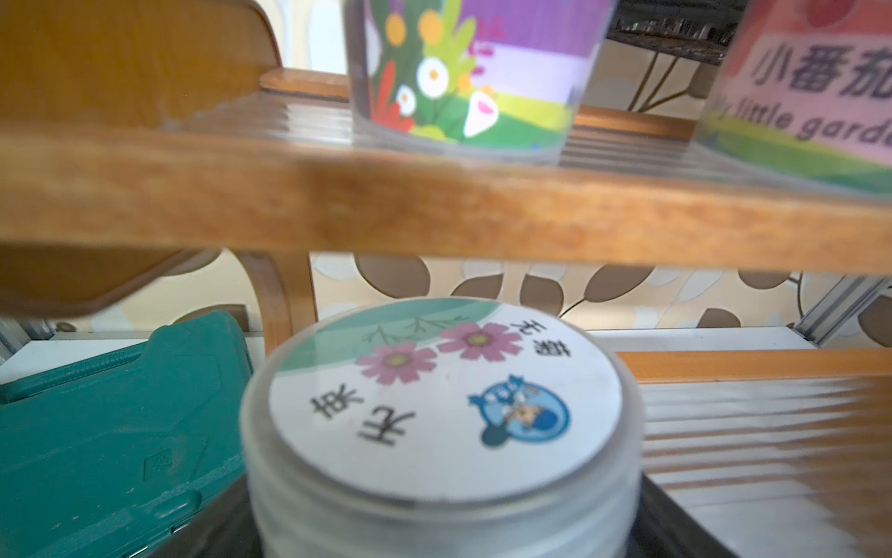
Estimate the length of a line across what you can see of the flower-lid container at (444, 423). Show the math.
True size: about 8.1 cm
Opposite edges: (241, 427), (642, 427)
Size in the image = 642 - 241 = 401 px
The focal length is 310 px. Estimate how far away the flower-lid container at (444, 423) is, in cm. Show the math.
Depth = focal length * true size / size in the image = 310 * 8.1 / 401 = 6.3 cm
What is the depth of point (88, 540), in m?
0.189
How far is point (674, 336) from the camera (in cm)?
51.0
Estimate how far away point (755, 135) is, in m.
0.078
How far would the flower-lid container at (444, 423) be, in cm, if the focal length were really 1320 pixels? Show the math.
Depth = focal length * true size / size in the image = 1320 * 8.1 / 401 = 26.7 cm
